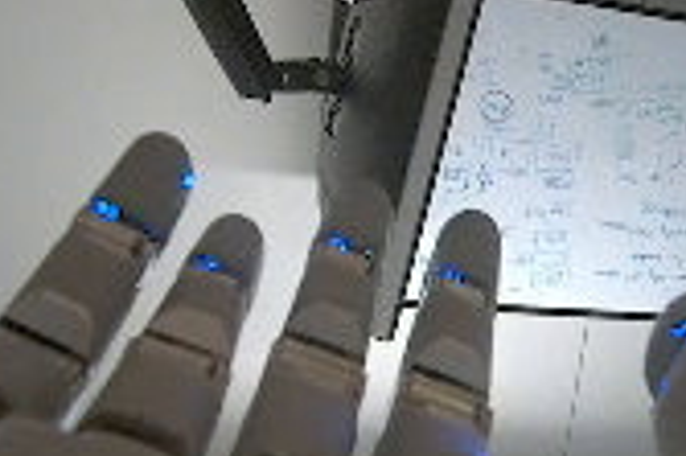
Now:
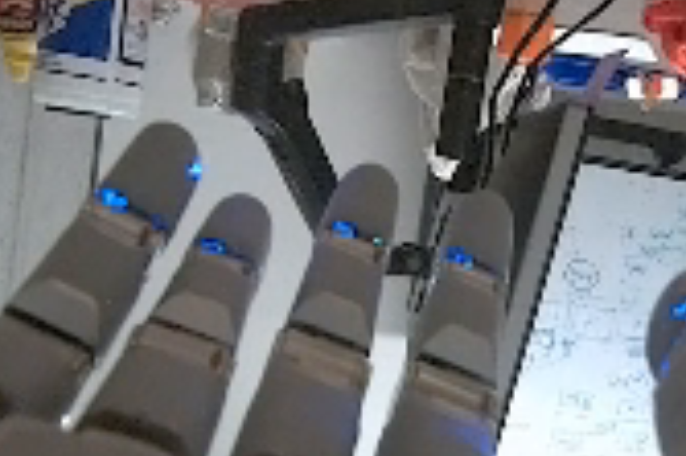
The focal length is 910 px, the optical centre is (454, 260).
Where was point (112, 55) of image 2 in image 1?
out of view
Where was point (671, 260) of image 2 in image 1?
[586, 91]
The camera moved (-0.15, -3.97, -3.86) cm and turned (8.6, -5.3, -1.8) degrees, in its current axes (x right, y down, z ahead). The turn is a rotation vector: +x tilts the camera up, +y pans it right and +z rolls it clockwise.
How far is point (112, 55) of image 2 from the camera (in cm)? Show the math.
Same point in image 1: out of view, so can't triangulate
Estimated depth ≈ 89.9 cm
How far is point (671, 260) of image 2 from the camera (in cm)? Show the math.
Same point in image 1: (586, 91)
Lens distortion: small, but non-square pixels can throw off triangulation
Estimated depth ≈ 241.5 cm
